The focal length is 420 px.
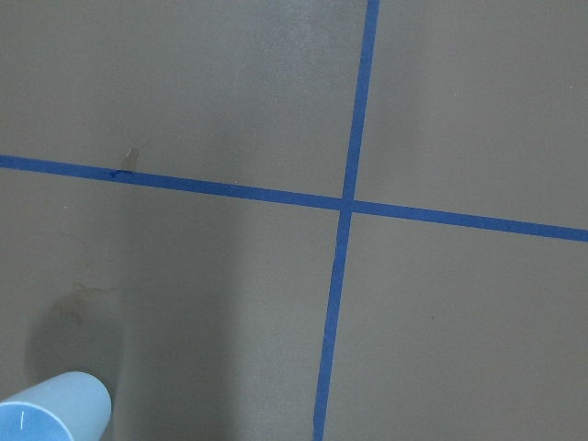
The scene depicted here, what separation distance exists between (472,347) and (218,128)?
0.921ft

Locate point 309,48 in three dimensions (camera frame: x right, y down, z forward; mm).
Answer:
(12, -140, 348)

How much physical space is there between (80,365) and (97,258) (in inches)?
3.44

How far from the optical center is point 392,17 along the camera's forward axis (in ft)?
1.151

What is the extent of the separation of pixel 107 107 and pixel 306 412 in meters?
0.298

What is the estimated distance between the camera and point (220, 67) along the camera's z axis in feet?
1.130

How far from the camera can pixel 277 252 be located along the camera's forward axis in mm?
349

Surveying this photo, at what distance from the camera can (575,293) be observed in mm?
361

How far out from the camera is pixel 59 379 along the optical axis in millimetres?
313

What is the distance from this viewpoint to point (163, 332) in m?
0.345

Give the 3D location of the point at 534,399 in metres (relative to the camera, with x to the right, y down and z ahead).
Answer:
(0.205, 0.154, 0.361)

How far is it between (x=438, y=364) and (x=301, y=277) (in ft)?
0.449

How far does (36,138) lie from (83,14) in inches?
4.19

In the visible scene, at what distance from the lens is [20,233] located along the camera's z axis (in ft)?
1.111

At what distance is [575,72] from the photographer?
1.177ft

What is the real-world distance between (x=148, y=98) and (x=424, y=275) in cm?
26.9

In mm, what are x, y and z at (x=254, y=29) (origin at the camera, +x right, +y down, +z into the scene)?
(-32, -154, 346)

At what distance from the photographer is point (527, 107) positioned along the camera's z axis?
357mm
